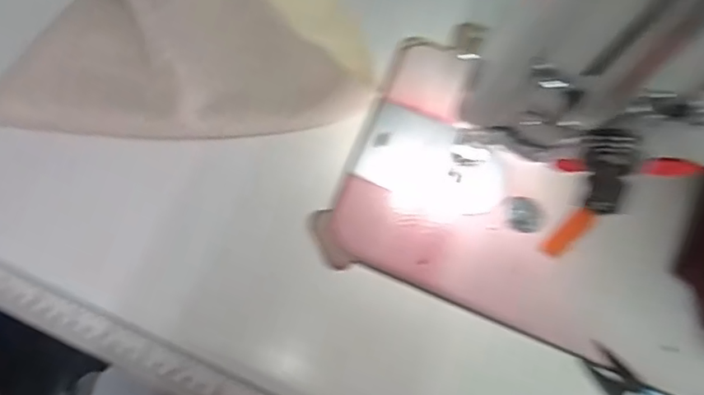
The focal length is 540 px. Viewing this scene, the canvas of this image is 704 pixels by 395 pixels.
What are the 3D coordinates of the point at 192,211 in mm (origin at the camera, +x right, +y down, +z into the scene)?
(-104, 9, 334)

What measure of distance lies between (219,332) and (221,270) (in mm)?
38

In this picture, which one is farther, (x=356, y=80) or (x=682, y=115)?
(x=356, y=80)

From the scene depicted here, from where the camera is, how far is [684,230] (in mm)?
388

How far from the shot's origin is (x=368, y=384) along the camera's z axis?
326mm

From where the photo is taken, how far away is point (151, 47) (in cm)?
33.8

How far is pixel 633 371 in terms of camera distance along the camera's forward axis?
0.355 metres

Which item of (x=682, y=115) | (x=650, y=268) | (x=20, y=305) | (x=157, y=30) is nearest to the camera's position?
(x=682, y=115)

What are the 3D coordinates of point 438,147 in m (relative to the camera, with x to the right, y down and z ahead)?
(0.055, -0.033, 0.385)

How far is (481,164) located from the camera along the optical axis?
381 millimetres

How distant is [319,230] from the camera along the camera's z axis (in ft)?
1.142

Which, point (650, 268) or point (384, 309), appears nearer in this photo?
point (384, 309)

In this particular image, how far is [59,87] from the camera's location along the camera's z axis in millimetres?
320

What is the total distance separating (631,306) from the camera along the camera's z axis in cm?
36.8

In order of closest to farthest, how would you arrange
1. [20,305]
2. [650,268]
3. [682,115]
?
[682,115], [20,305], [650,268]

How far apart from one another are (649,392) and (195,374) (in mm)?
263

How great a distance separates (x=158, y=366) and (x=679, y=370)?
0.304 metres

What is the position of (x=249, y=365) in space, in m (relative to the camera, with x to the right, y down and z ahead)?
(-0.062, 0.101, 0.313)

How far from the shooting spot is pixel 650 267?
379 mm

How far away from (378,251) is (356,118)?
0.316 ft

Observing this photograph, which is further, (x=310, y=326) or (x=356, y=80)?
(x=356, y=80)

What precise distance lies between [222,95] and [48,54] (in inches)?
4.60

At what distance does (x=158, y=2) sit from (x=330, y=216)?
0.634 ft
